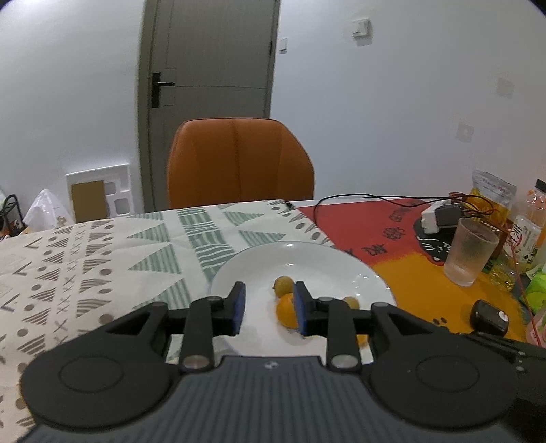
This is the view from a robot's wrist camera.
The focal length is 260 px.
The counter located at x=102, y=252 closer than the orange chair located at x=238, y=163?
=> Yep
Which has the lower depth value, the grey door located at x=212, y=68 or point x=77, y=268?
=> Point x=77, y=268
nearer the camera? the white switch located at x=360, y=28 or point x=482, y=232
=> Point x=482, y=232
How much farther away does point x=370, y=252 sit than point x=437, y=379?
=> Roughly 38.3 cm
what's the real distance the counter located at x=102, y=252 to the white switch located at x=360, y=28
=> Roughly 116.3 cm
